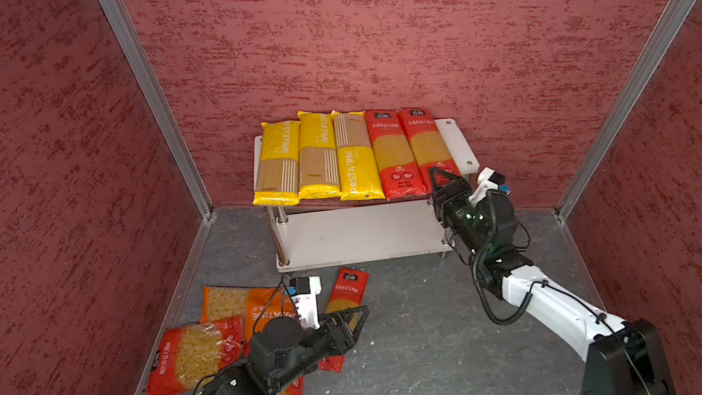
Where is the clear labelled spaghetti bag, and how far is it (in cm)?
(400, 173), 78.3 cm
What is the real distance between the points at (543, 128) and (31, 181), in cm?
114.5
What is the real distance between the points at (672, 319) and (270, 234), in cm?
93.1
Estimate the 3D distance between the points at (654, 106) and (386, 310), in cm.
81.6
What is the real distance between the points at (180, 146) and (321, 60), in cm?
48.3
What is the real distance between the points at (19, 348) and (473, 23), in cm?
105.1
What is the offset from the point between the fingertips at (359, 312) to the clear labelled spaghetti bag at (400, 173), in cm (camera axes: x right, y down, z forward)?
8.5, -27.9, 7.2
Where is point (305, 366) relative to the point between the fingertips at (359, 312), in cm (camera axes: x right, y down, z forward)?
-8.4, 6.6, -11.0
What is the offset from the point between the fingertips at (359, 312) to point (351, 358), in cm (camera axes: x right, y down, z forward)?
-2.5, 14.9, 20.1
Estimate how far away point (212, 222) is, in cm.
122.2
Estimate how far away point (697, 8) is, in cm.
77.1
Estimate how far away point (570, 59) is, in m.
0.889
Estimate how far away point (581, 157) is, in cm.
111.4
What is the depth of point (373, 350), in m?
0.929
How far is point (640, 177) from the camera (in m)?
0.928
